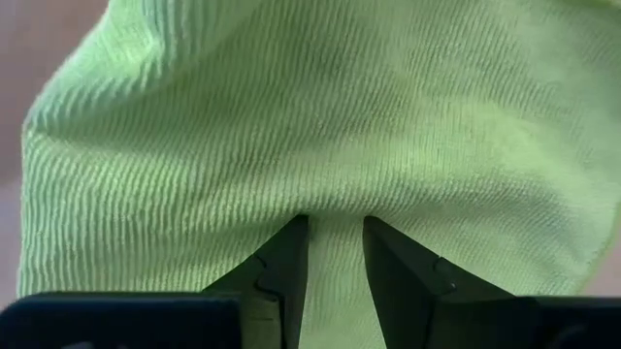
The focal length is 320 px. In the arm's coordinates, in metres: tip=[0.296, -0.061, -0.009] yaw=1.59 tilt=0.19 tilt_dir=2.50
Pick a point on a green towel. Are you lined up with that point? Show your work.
Green towel: at (336, 254)
Spot straight below the gripper: (339, 227)
Error right in the image ≈ -0.001 m
Error up in the image ≈ -0.011 m
Image right, in the arm's axes = (cos(yaw), sin(yaw)) = (cos(1.59), sin(1.59)) = (-0.019, 1.000)
Image up, in the arm's axes = (-sin(yaw), cos(yaw)) = (-1.000, -0.019)
Move = error right × image right + error up × image up = -0.001 × (-0.019, 1.000) + (-0.011) × (-1.000, -0.019) = (0.011, -0.001) m
New position = tip + move = (0.296, -0.061) + (0.011, -0.001) = (0.307, -0.062) m
Length of the move = √(0.011² + (-0.001)²) = 0.011 m
Lined up (within 0.02 m)? 0.011 < 0.02, so yes
